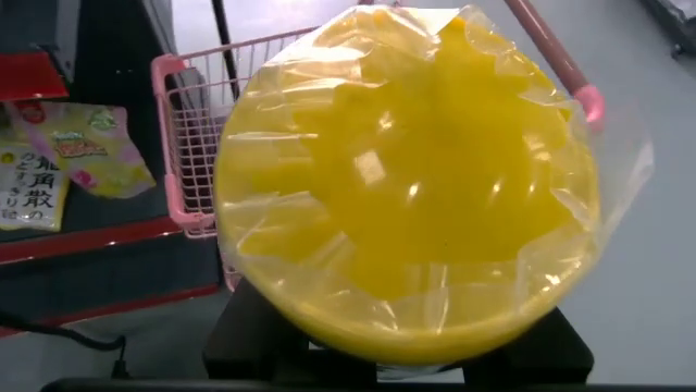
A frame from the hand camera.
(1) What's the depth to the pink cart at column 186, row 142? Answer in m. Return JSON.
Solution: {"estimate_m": 0.65}
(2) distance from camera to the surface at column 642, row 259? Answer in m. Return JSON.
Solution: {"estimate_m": 1.52}
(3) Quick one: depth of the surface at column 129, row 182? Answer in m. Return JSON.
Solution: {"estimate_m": 0.67}
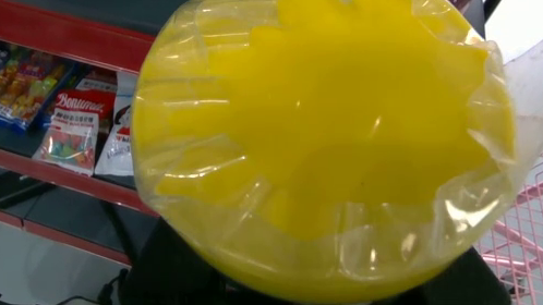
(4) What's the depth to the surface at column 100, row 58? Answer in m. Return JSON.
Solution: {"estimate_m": 0.31}
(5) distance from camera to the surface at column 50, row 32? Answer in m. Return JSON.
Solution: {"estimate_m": 0.31}
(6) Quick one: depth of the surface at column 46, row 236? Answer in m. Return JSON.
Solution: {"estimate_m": 1.06}
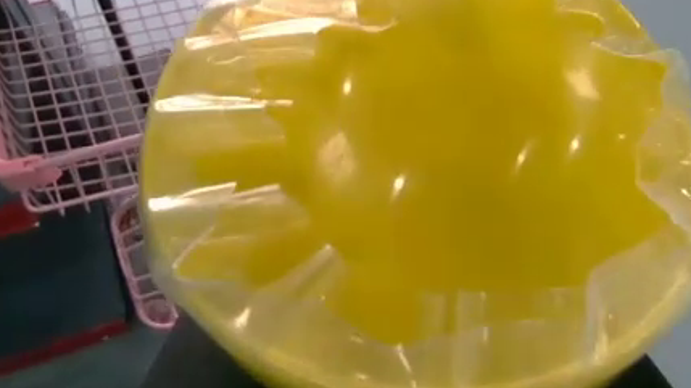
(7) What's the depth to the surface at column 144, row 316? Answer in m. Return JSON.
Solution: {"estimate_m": 0.97}
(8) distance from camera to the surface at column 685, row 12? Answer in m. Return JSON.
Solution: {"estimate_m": 1.85}
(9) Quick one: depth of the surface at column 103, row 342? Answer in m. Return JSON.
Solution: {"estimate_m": 1.05}
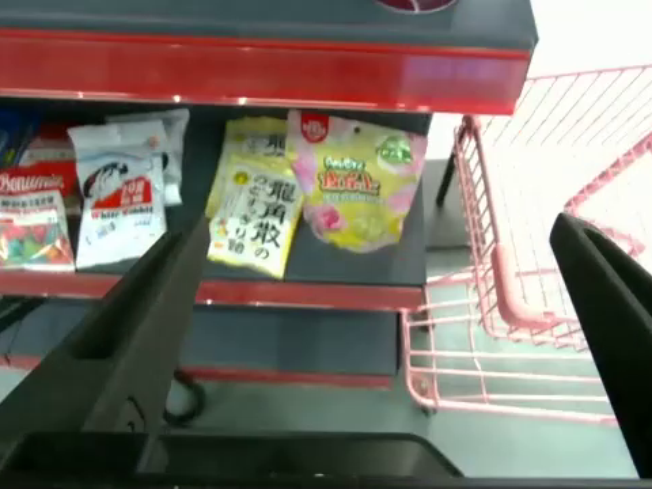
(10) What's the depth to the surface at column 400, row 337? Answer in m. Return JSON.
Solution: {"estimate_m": 1.01}
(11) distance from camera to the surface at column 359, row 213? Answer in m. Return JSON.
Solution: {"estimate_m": 0.59}
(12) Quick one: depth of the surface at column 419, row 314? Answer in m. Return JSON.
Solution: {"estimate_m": 1.05}
